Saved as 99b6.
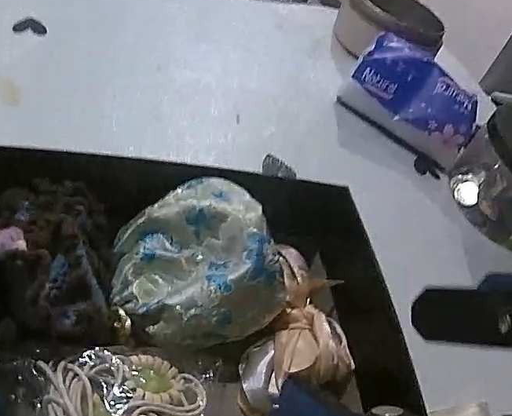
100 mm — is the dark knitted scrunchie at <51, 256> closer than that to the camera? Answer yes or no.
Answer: No.
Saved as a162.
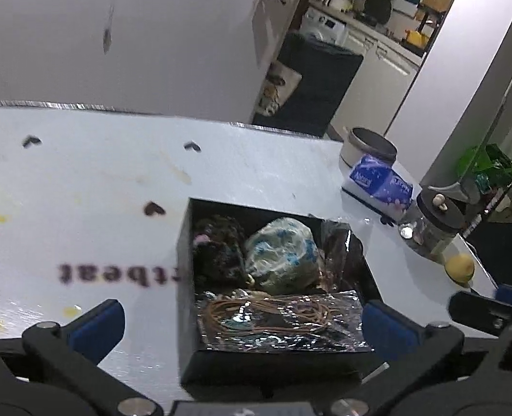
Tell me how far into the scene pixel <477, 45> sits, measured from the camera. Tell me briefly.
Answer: About 1467 mm from the camera.
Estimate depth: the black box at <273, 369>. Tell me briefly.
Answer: 283 mm or so.
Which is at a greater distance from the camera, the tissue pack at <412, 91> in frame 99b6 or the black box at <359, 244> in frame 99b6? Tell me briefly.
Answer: The farther one is the tissue pack.
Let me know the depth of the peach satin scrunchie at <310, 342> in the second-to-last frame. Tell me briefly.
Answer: Roughly 284 mm.
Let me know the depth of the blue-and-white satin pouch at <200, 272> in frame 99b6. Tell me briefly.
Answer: Depth: 269 mm.
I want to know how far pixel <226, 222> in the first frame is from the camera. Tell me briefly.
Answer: It's 273 mm away.
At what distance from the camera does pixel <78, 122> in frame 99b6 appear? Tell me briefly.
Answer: 379 mm or so.
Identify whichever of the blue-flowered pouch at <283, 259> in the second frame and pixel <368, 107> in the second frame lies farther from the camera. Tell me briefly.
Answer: pixel <368, 107> in the second frame
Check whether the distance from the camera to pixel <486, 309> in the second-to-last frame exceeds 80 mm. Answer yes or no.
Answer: Yes.
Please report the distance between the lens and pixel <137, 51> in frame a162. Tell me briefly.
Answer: Maybe 1065 mm.
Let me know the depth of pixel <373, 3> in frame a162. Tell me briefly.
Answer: Close to 2633 mm.
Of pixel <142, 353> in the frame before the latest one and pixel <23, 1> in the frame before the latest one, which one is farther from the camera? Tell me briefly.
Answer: Pixel <23, 1> in the frame before the latest one, it's more distant.
